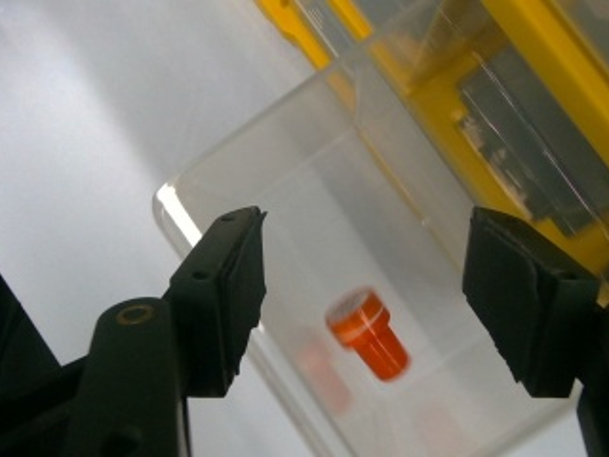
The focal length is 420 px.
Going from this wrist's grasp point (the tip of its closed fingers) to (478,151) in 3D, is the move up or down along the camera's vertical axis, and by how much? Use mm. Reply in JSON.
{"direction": "up", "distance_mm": 43}

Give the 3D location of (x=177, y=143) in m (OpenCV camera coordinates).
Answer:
(-0.097, -0.065, 0.326)

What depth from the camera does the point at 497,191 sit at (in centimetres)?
19.2

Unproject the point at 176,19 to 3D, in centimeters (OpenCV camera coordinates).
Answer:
(-10.1, -16.5, 33.2)

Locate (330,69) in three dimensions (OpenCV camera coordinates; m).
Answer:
(0.008, -0.048, 0.125)

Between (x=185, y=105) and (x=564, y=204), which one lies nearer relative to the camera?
(x=564, y=204)

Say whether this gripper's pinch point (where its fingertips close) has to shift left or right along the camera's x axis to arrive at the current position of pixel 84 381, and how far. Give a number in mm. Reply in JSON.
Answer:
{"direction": "left", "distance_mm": 46}

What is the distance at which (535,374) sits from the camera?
76 millimetres

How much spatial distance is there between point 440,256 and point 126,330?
0.271m

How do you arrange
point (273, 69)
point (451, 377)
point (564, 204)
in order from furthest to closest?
1. point (273, 69)
2. point (451, 377)
3. point (564, 204)

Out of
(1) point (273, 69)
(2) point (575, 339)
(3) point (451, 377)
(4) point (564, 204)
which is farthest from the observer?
(1) point (273, 69)

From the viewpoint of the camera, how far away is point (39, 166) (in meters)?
0.332

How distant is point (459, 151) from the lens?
7.63 inches

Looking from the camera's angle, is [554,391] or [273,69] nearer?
[554,391]

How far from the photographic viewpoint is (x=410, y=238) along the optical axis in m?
0.309

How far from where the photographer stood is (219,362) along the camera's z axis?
0.251 feet

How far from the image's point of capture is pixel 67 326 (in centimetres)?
32.3

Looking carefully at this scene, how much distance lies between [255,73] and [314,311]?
0.190 metres

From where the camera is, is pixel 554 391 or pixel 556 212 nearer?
pixel 554 391

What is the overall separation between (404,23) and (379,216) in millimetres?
191

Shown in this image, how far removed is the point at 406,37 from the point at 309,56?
0.565 ft

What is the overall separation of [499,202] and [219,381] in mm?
163

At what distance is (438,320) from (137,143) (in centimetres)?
26.7

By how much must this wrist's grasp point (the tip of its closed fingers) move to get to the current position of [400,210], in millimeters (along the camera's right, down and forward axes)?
(57, -20, 200)

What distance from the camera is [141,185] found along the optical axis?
0.326m

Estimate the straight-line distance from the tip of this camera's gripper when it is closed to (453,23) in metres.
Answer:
0.106

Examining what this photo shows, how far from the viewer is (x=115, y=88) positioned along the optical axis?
0.332m
